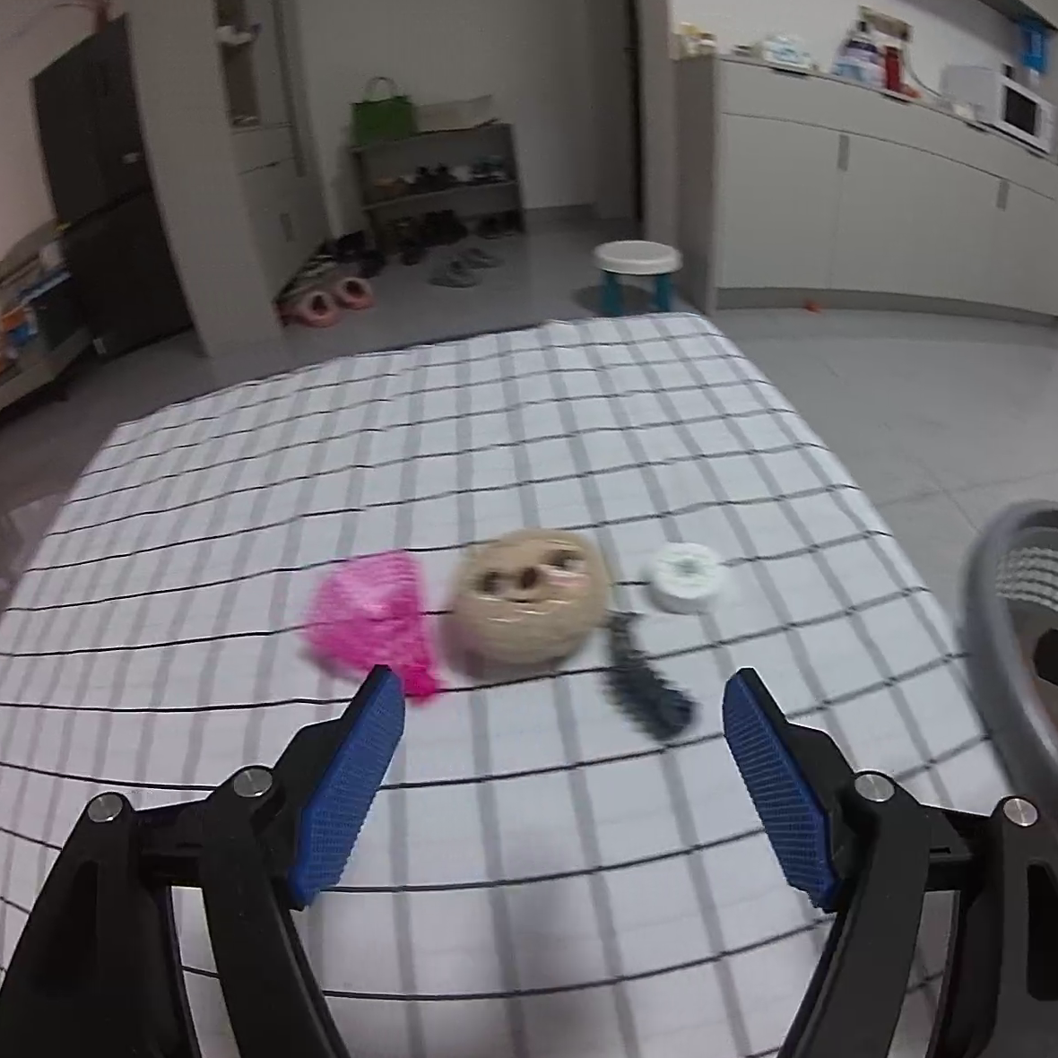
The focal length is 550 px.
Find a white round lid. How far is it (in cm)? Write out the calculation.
Location: (689, 573)
Edge pixels: (644, 578), (726, 578)
Apparent span = 726 - 644 = 82 px
Actual span ~ 4.2 cm
Depth = focal length * actual span / apparent span = 550 * 4.2 / 82 = 28.2 cm
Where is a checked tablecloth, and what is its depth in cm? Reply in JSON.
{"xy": [474, 435], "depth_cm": 39.2}
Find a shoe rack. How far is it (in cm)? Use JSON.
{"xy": [438, 189], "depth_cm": 221.7}
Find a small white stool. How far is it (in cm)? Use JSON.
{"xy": [635, 269], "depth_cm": 143.4}
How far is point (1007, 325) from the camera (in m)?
1.669
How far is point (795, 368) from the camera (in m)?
1.337
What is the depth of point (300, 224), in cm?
199.1
